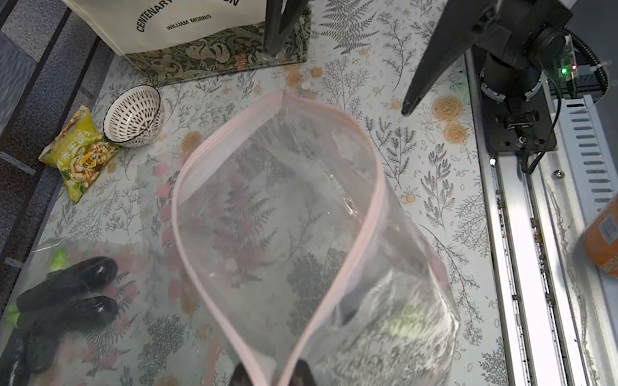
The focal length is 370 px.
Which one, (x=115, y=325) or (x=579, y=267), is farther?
(x=115, y=325)

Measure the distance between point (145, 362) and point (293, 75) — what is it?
460 millimetres

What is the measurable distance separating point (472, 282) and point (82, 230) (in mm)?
586

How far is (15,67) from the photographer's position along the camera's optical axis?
615 millimetres

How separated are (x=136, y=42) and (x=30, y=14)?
247mm

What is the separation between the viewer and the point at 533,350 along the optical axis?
0.409 metres

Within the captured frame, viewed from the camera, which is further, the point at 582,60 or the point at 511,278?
the point at 582,60

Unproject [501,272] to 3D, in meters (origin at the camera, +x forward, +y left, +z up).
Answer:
(0.442, -0.204, -0.079)

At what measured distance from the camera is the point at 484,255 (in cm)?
45.0

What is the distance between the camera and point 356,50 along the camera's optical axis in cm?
61.7

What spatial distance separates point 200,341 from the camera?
1.582ft

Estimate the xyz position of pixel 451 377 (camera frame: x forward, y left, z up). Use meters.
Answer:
(0.412, -0.139, -0.172)

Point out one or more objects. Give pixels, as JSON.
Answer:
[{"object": "zipper", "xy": [175, 209]}]

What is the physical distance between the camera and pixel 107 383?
0.488 meters

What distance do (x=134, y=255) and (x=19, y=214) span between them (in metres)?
0.264

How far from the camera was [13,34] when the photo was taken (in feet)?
1.998

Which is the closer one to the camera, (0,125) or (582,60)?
(582,60)

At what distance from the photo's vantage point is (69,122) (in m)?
0.663
